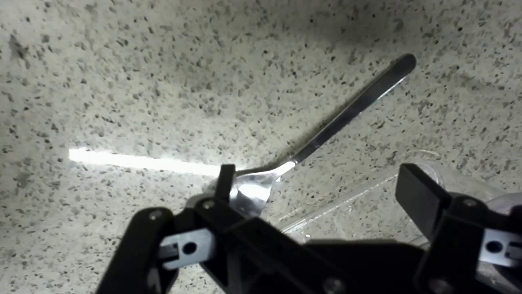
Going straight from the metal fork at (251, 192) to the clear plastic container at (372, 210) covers 4.2 in.
